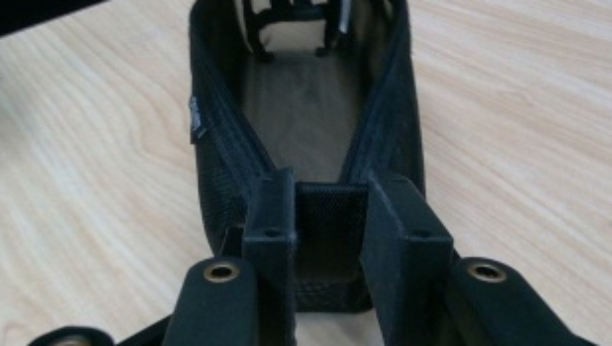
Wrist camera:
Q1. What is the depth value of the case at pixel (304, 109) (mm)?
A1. 256 millimetres.

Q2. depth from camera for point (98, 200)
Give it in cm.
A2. 21.0 centimetres.

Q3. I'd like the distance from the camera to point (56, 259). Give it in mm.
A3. 185 millimetres.

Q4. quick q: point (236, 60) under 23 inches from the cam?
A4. Yes.

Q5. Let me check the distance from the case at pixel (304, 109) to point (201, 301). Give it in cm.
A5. 20.1 centimetres.

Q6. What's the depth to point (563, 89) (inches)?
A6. 10.7 inches.

